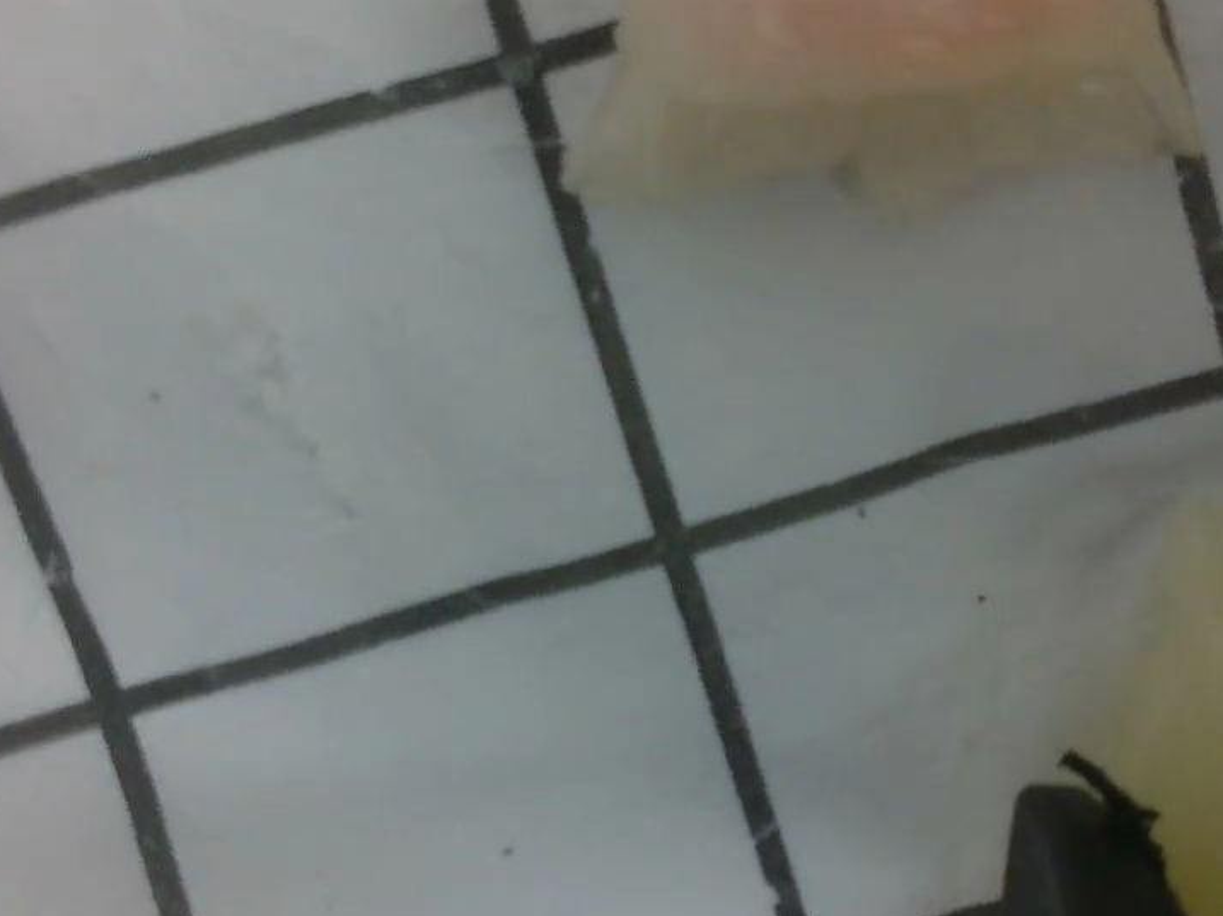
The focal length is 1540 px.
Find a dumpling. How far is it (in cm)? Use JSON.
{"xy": [896, 38], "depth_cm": 12.0}
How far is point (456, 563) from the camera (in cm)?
12.6
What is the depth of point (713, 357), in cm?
12.5
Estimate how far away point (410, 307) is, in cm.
12.4
